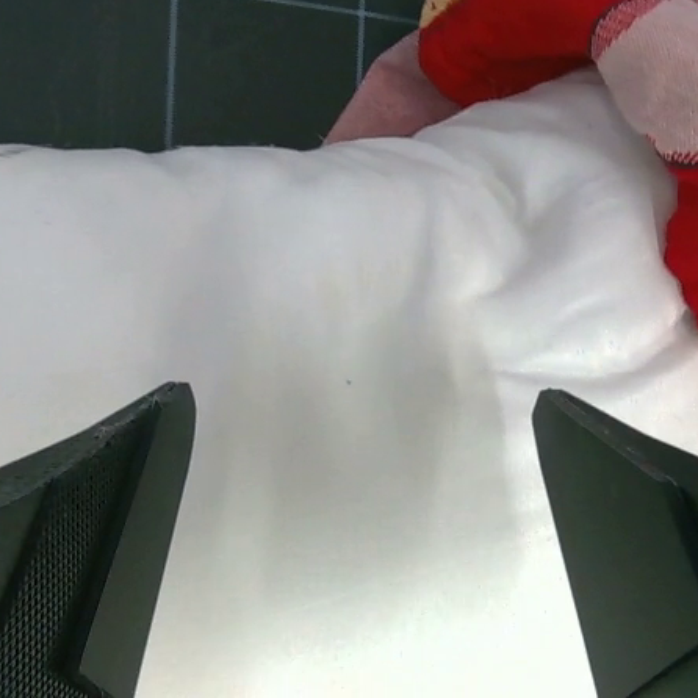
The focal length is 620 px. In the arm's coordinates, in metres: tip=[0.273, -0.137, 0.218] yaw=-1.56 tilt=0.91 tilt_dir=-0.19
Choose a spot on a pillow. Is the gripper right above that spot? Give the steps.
Pillow: pixel (268, 307)
Spot straight below the gripper: (346, 392)
Offset right in the picture ≈ -0.020 m
Offset up in the picture ≈ 0.023 m
Picture right, in the arm's axes = (cos(yaw), sin(yaw)) = (cos(-1.56), sin(-1.56)) = (0.011, -1.000)
Picture up, in the arm's axes = (-sin(yaw), cos(yaw)) = (1.000, 0.011)
Move = offset right × picture right + offset up × picture up = -0.020 × (0.011, -1.000) + 0.023 × (1.000, 0.011) = (0.023, 0.020) m
Goal = tip + move = (0.273, -0.137) + (0.023, 0.020) = (0.296, -0.117) m
Distance to move = √(0.023² + 0.020²) = 0.030 m
Lined up (within 0.02 m)? 0.030 ≥ 0.02, so no
